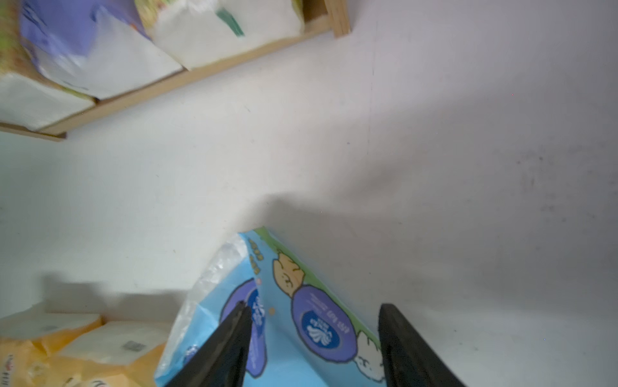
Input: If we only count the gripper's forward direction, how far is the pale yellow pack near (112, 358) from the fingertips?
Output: 0.022m.
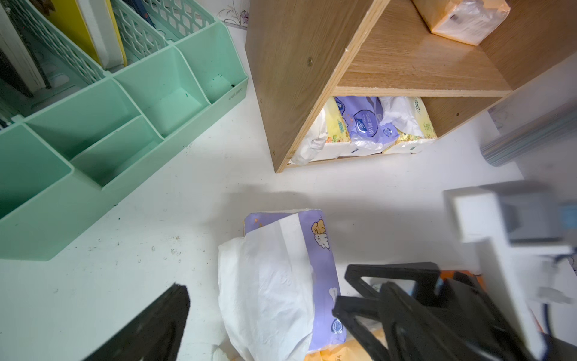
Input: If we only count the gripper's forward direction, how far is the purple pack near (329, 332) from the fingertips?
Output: 0.054m.
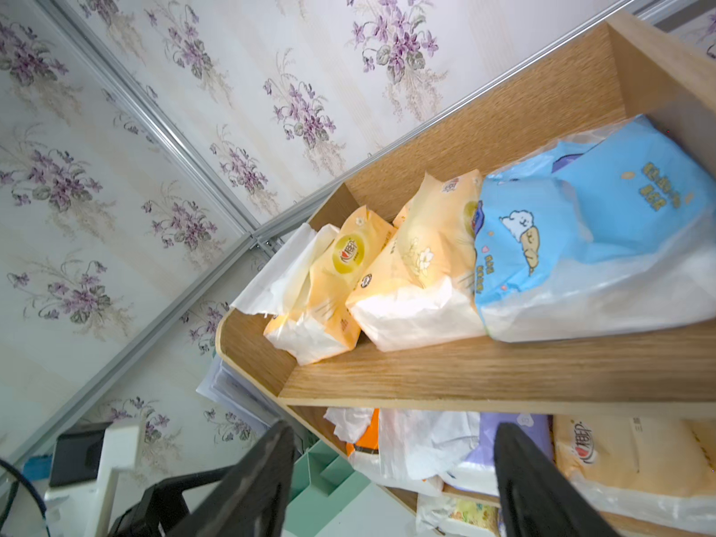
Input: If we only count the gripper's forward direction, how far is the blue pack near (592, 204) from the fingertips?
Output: 0.084m.
